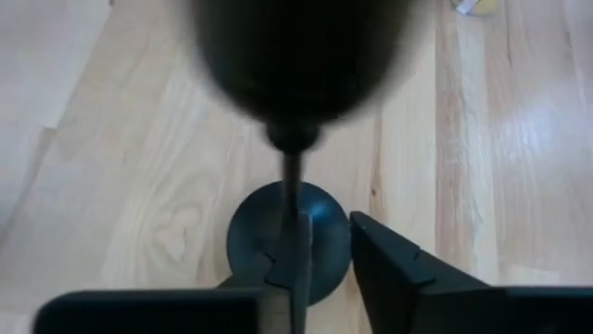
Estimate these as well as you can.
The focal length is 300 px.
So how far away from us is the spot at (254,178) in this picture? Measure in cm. 18.5 centimetres
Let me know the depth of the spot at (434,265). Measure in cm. 6.6 centimetres
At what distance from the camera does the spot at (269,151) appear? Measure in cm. 19.2 centimetres
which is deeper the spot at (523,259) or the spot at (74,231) The spot at (523,259)
